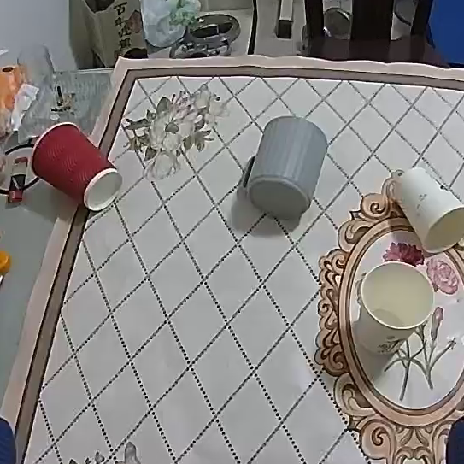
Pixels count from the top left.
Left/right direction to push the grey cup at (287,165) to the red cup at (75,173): left.
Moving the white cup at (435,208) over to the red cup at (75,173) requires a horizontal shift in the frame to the left.
